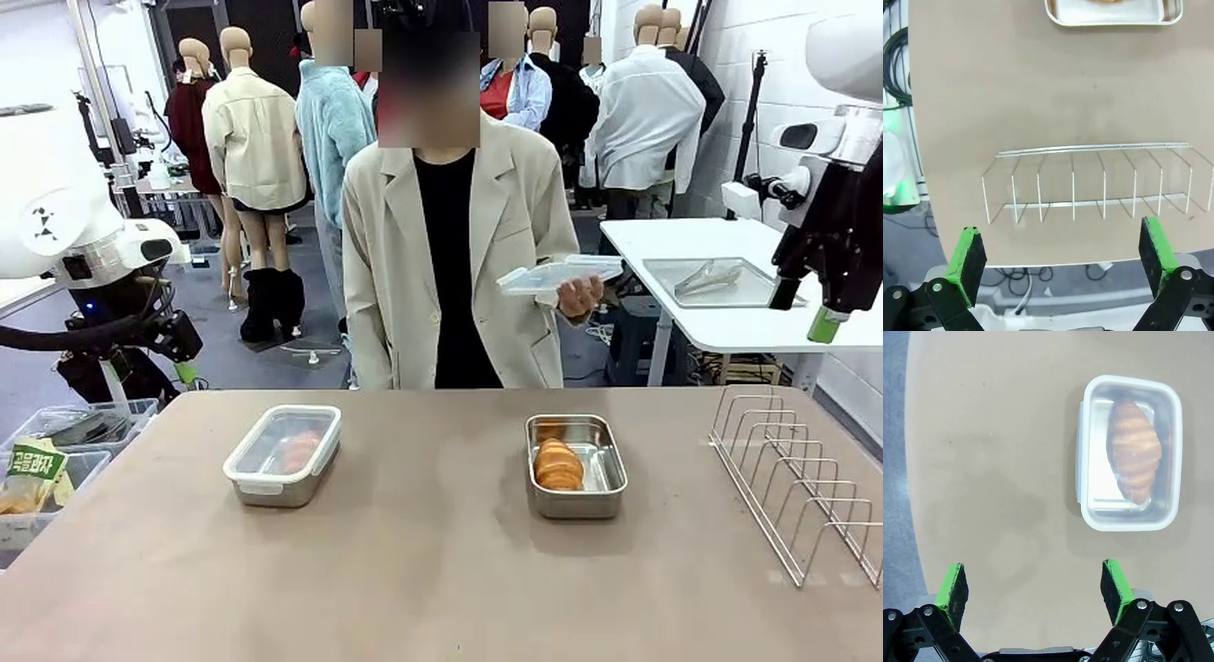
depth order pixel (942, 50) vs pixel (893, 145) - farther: pixel (893, 145)
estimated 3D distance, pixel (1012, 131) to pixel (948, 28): 203 mm
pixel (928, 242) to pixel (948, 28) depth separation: 1255 mm
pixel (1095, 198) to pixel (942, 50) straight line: 350 mm
